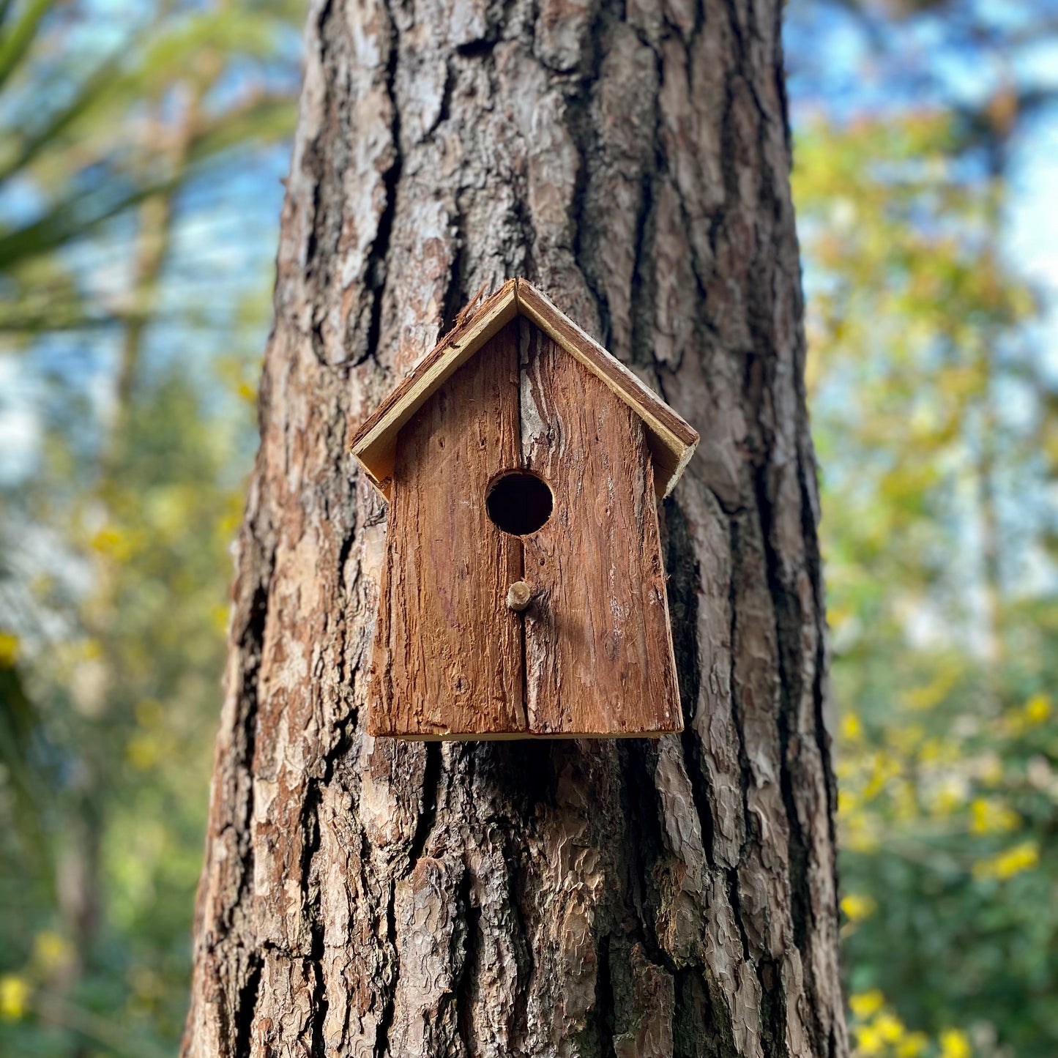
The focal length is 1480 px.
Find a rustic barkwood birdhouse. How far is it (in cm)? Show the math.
Location: (523, 537)
Opposite edges: (520, 280), (523, 736)
Apparent span = √((523 − 520)² + (736 − 280)²) = 456 px
True span ≈ 19.6 cm
Depth = focal length × true span / apparent span = 1480 × 19.6 / 456 = 63.6 cm
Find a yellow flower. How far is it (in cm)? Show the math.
Location: (1008, 861)
Opposite edges: (974, 875), (1039, 851)
Apparent span = √((1039 − 974)² + (875 − 851)²) = 69 px
True span ≈ 6.7 cm
Depth = focal length × true span / apparent span = 1480 × 6.7 / 69 = 143.7 cm
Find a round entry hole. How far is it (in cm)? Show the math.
Location: (520, 503)
Opposite edges: (485, 501), (553, 503)
Apparent span = √((553 − 485)² + (503 − 501)²) = 68 px
True span ≈ 3.3 cm
Depth = focal length × true span / apparent span = 1480 × 3.3 / 68 = 71.8 cm
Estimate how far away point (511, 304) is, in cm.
64.2
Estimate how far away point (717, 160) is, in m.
0.834
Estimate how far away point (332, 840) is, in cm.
68.8
